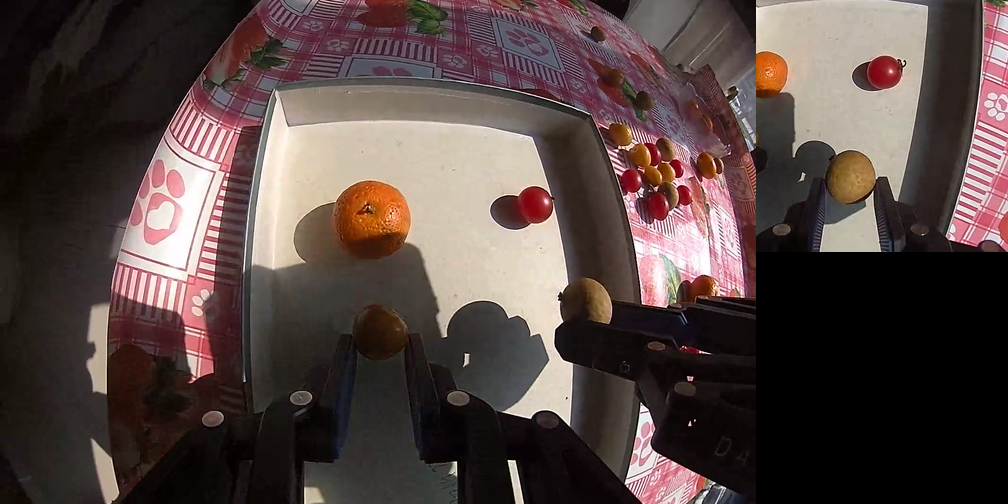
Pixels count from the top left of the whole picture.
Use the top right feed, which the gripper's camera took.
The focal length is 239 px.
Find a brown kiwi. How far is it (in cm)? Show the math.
Pixel: (850, 176)
Edge pixels: (841, 203), (860, 151)
Apparent size = sqrt((860 - 841)^2 + (203 - 151)^2) = 55 px
Physical size ≈ 2.7 cm
Depth = focal length * physical size / apparent size = 239 * 2.7 / 55 = 11.7 cm
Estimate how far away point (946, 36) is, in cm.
15.0
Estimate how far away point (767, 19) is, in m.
0.21
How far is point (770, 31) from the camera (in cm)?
20.5
